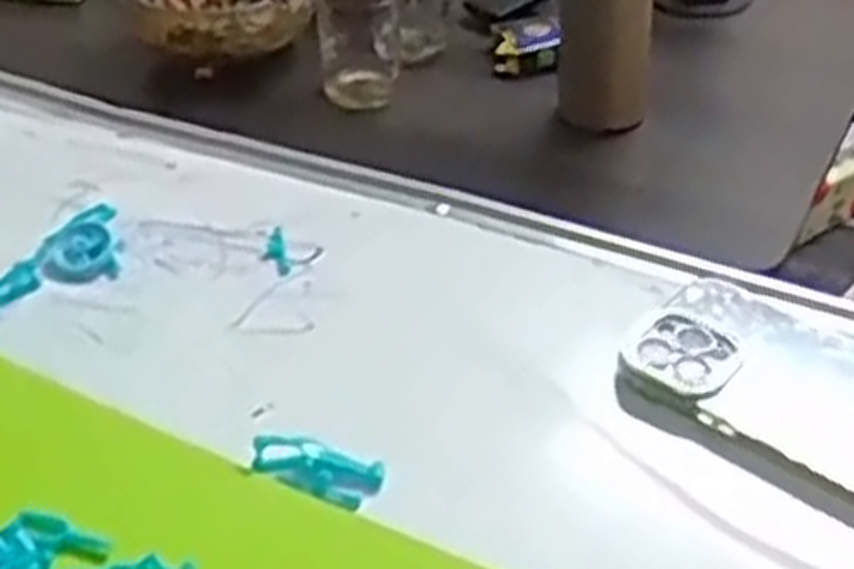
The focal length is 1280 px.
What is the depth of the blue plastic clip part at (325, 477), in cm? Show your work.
Edge pixels: (252, 444), (381, 487)
Physical span ≈ 5.2 cm
Span in pixels = √((381 - 252)² + (487 - 444)²) = 136 px
Distance from the camera = focal length · physical span / span in pixels = 1280 · 5.2 / 136 = 48.9 cm
